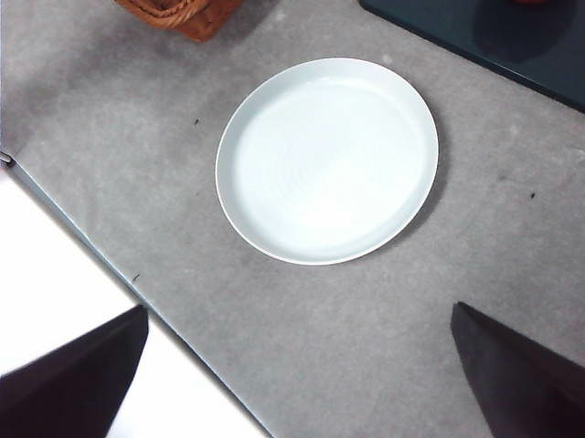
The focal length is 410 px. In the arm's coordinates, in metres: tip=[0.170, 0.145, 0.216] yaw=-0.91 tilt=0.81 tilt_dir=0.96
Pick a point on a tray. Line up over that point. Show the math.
Tray: at (494, 37)
Going straight down, the gripper lands at: (378, 361)
Gap right in the picture ≈ 0.114 m
Gap up in the picture ≈ 0.254 m
Picture right, in the arm's axes = (cos(yaw), sin(yaw)) = (cos(-0.91), sin(-0.91)) = (0.614, -0.790)
Picture up, in the arm's axes = (-sin(yaw), cos(yaw)) = (0.790, 0.614)
Move = gap right * picture right + gap up * picture up = 0.114 * (0.614, -0.790) + 0.254 * (0.790, 0.614) = (0.271, 0.066) m
Target = tip + move = (0.170, 0.145) + (0.271, 0.066) = (0.441, 0.211) m
Distance to move = sqrt(0.271^2 + 0.066^2) = 0.279 m
Lined up to begin with (within 0.02 m)? 0.279 >= 0.02, so no
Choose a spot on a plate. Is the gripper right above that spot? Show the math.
Plate: at (327, 160)
Going straight down, the gripper lands at: (378, 361)
Gap right in the picture ≈ -0.030 m
Gap up in the picture ≈ 0.162 m
Picture right, in the arm's axes = (cos(yaw), sin(yaw)) = (cos(-0.91), sin(-0.91)) = (0.614, -0.790)
Picture up, in the arm's axes = (-sin(yaw), cos(yaw)) = (0.790, 0.614)
Move = gap right * picture right + gap up * picture up = -0.030 * (0.614, -0.790) + 0.162 * (0.790, 0.614) = (0.110, 0.123) m
Target = tip + move = (0.170, 0.145) + (0.110, 0.123) = (0.280, 0.268) m
Distance to move = sqrt(0.110^2 + 0.123^2) = 0.165 m
Lined up (within 0.02 m)? 0.165 >= 0.02, so no
